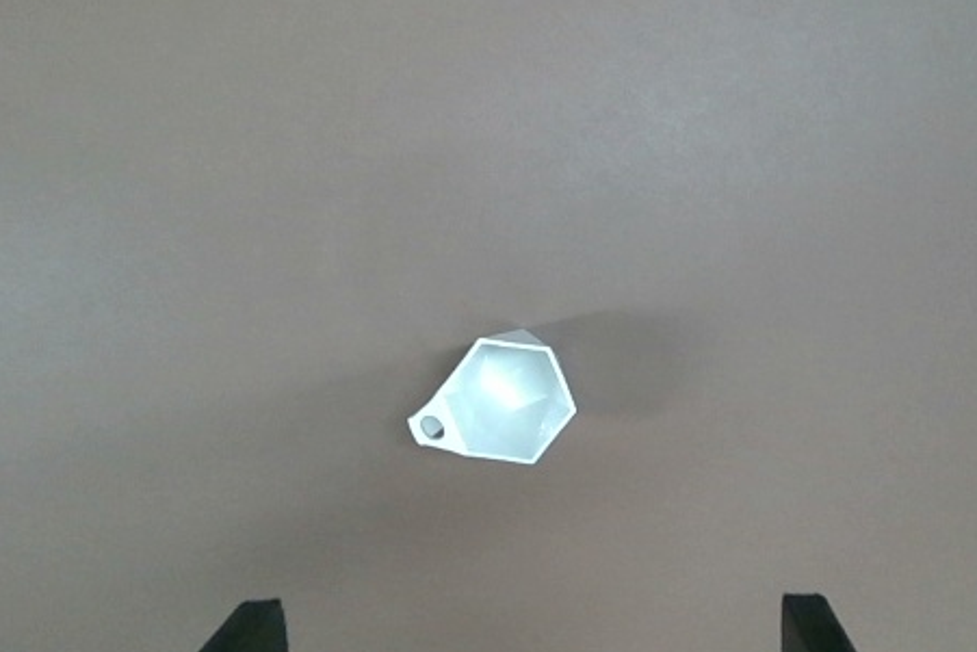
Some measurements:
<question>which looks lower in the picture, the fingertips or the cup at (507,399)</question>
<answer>The fingertips are lower in the picture.</answer>
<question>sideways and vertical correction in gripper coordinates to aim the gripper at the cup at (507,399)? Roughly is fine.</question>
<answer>In the gripper's frame, pointing the fingers straight at the cup at (507,399) calls for a shift of 4 centimetres left and 6 centimetres down.</answer>
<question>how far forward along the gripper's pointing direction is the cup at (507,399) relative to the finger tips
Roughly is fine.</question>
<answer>The approach depth from the fingertips to the cup at (507,399) is about 44 centimetres.</answer>
